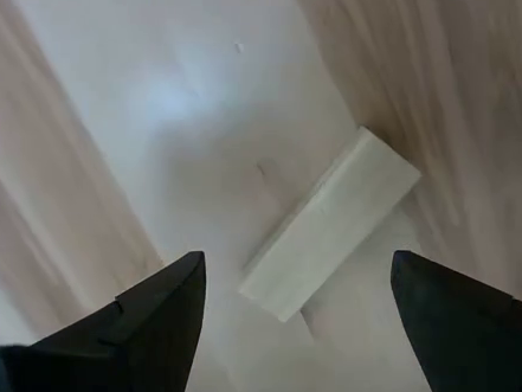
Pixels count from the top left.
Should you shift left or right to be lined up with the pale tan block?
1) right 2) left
1
